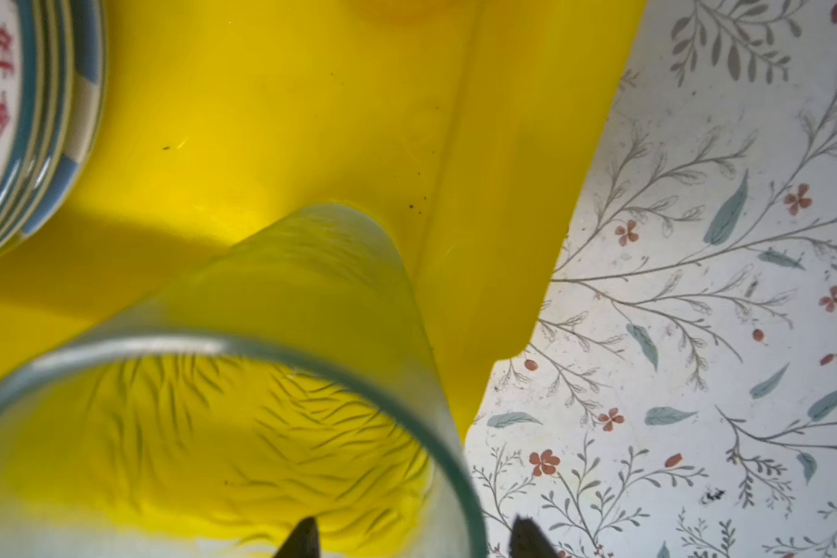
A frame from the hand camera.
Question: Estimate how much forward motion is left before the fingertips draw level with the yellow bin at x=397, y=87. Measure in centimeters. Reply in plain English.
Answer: Counting only the direction the gripper points, the yellow bin at x=397, y=87 is ahead of the jaw tips by 12.9 cm.

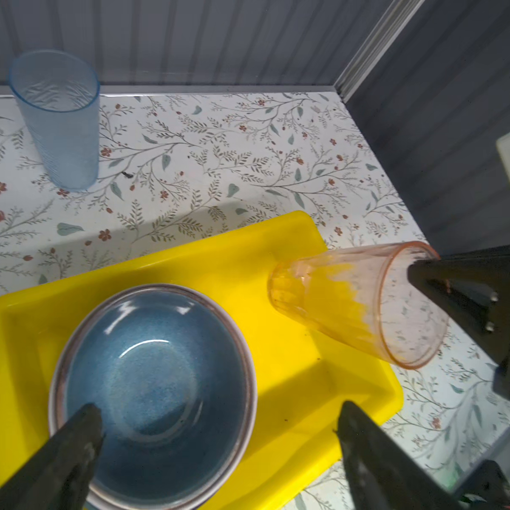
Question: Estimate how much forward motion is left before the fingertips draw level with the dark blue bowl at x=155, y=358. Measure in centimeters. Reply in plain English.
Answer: Counting only the direction the gripper points, the dark blue bowl at x=155, y=358 is ahead of the jaw tips by 14.1 cm.

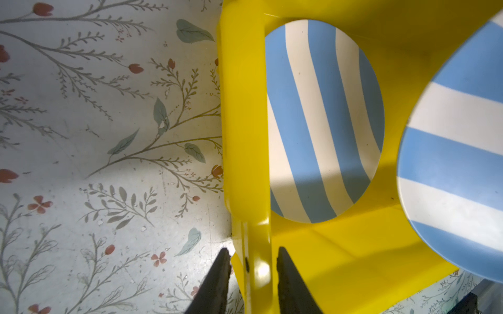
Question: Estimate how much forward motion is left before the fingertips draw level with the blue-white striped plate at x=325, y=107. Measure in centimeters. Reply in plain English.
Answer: Counting only the direction the gripper points, the blue-white striped plate at x=325, y=107 is ahead of the jaw tips by 13.7 cm.

